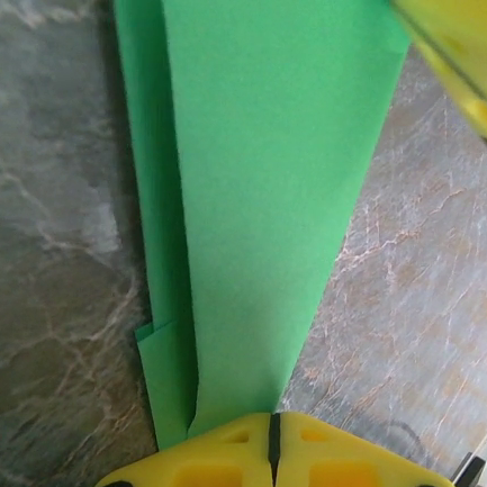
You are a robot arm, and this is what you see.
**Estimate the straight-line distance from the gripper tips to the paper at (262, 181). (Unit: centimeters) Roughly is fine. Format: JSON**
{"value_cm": 6}

